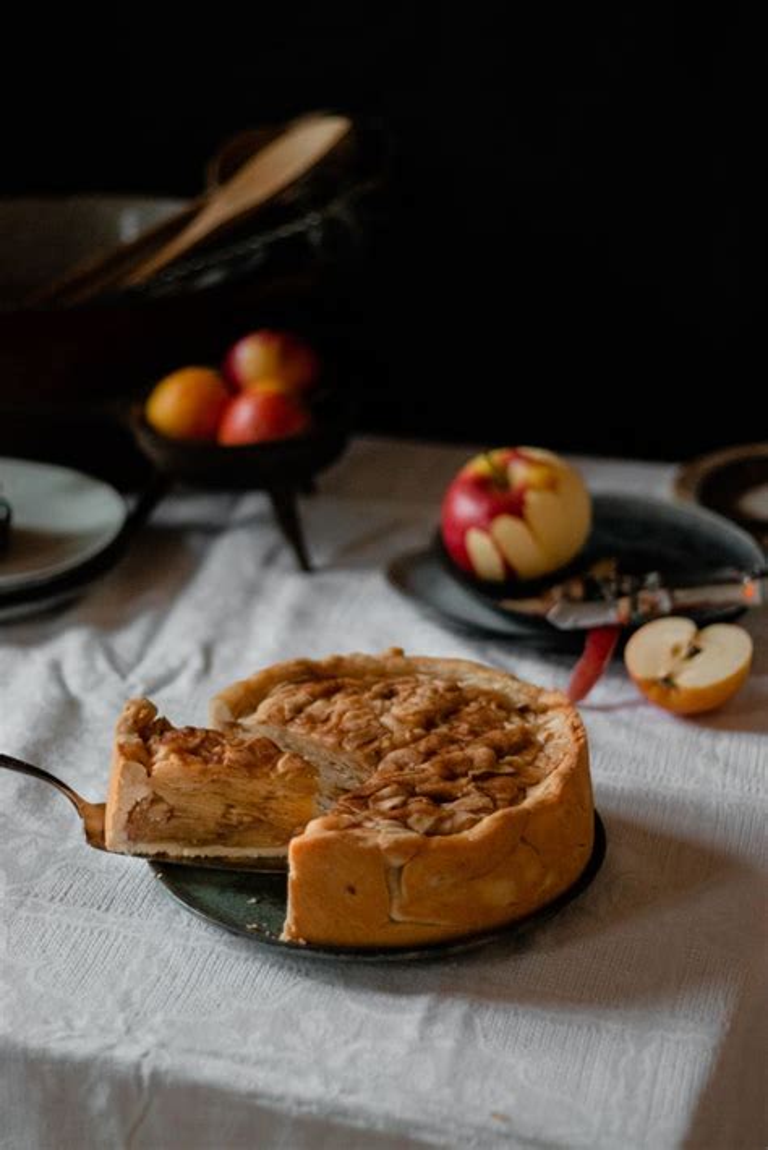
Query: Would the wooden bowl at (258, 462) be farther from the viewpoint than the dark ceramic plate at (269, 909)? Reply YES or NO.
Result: YES
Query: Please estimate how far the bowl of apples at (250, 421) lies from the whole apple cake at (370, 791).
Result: 1.3 ft
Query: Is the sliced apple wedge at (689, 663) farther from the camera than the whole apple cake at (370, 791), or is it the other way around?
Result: the sliced apple wedge
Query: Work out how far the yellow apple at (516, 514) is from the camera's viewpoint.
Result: 4.7 ft
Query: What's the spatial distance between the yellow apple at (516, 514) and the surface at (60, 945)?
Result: 1.4 ft
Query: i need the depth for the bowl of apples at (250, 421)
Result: 4.9 ft
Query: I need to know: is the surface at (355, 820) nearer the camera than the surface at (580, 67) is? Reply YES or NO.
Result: YES
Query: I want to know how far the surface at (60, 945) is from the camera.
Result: 3.8 ft
